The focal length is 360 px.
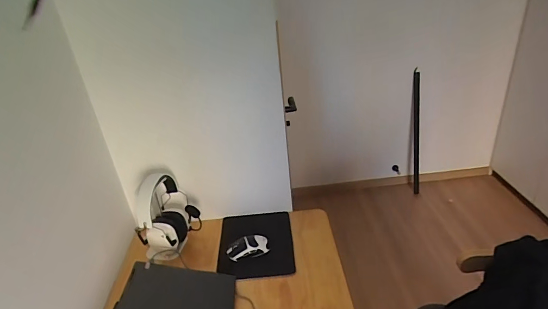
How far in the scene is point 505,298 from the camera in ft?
2.727

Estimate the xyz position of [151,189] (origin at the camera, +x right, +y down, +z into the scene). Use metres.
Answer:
(-0.322, 0.092, 0.942)

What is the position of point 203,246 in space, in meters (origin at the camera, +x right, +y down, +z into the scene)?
(-0.202, 0.261, 1.021)

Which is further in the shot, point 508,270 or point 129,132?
point 129,132

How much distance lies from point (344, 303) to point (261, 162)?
497mm

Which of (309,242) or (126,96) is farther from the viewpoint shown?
(309,242)

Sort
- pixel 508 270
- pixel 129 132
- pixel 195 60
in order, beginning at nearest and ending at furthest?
pixel 195 60 < pixel 508 270 < pixel 129 132

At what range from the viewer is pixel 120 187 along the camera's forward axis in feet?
3.422

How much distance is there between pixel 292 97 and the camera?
140.5cm

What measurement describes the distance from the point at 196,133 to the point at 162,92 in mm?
171

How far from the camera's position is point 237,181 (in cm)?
121.4

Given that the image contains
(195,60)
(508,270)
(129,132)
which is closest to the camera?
(195,60)

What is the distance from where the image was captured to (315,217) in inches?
43.48

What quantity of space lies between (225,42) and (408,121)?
92.15 inches

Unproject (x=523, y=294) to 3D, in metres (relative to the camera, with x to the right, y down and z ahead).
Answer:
(0.561, 0.315, 0.807)

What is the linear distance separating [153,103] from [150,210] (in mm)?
280

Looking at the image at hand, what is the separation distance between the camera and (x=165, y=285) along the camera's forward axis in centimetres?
84.2

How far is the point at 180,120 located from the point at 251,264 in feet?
1.430

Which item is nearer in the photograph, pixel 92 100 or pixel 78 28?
pixel 78 28

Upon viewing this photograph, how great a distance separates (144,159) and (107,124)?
0.157 m

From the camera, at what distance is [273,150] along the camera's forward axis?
1.101 meters

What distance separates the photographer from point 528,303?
79.6 centimetres

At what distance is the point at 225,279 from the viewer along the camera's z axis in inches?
35.18
